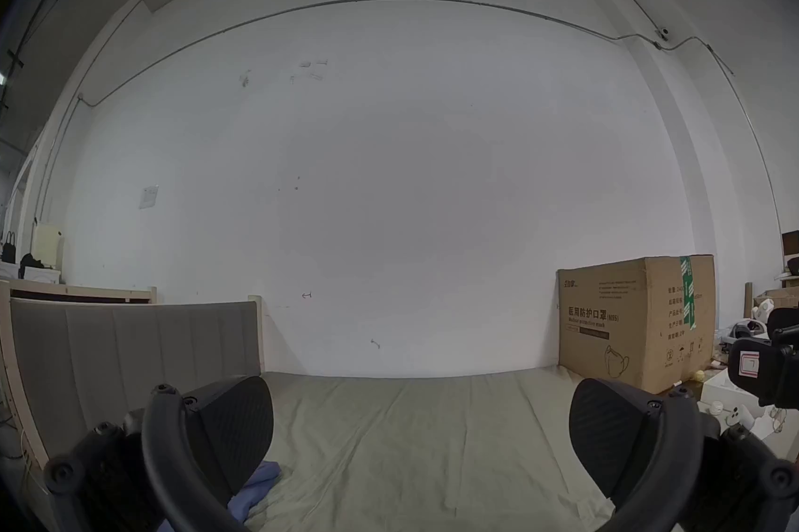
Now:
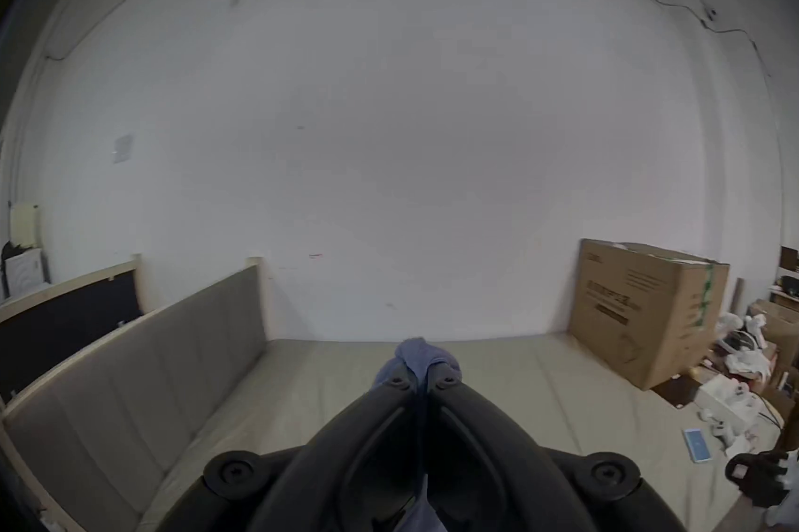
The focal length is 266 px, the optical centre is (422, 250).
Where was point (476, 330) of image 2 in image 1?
[459, 366]
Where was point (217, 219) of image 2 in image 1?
[227, 262]
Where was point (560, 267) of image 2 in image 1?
[540, 299]
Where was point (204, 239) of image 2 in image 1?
[214, 279]
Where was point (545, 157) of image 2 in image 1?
[510, 198]
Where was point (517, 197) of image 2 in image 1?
[486, 237]
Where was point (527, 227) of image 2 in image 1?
[499, 263]
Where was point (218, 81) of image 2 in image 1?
[233, 150]
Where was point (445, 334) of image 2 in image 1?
[428, 371]
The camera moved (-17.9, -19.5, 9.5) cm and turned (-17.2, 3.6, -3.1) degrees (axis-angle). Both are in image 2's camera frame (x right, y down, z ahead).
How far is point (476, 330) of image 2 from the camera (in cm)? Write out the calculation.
In image 1: (459, 366)
Lens distortion: too large to triangulate
Depth: about 121.5 cm
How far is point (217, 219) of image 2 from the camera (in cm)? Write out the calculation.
In image 1: (227, 262)
Lens distortion: too large to triangulate
Depth: about 99.3 cm
